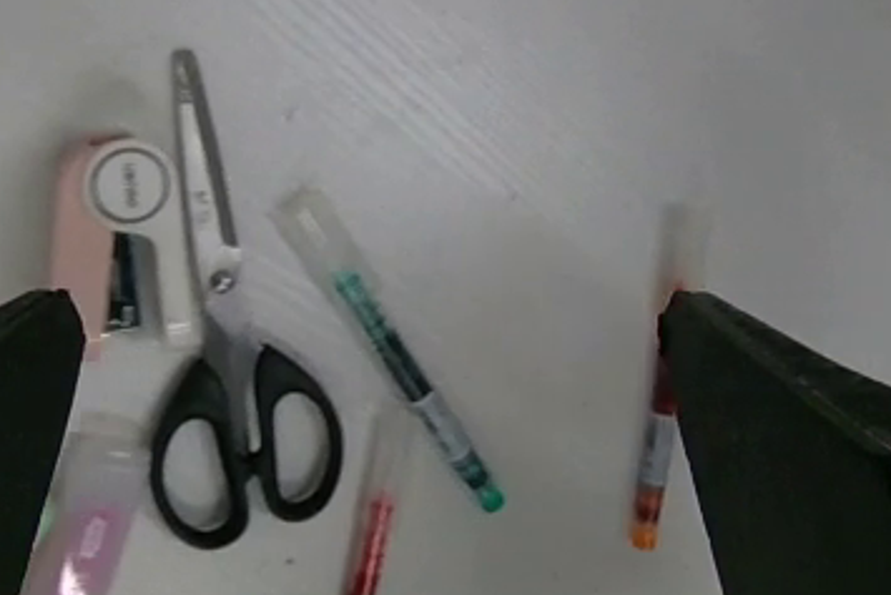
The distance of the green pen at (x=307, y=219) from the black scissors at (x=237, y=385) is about 58 millimetres.
